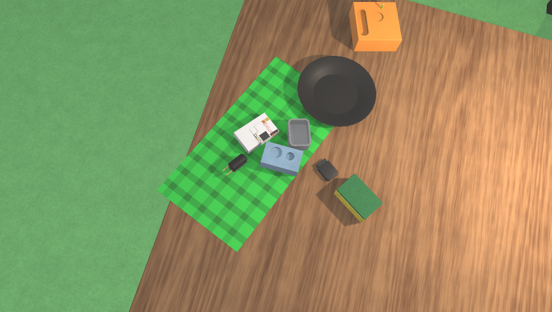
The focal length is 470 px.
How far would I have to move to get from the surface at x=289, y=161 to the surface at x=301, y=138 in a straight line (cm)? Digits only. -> 8.0
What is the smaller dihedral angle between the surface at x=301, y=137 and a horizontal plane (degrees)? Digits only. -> 0
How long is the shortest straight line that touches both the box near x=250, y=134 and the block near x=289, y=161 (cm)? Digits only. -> 0.7
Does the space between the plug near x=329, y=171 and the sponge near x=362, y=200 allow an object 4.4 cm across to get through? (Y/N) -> N.
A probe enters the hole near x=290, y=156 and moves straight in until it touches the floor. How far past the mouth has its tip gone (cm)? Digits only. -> 0.7
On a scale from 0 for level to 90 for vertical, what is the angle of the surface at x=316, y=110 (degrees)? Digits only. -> 26
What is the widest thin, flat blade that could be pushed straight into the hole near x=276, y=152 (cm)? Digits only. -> 2.6
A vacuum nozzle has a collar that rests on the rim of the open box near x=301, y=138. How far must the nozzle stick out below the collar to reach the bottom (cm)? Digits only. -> 2.5
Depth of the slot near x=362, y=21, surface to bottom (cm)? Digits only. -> 1.0
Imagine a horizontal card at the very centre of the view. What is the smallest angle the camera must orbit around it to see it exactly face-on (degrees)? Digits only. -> 21
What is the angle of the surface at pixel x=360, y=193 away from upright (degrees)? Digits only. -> 90
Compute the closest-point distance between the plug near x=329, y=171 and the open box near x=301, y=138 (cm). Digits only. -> 4.2
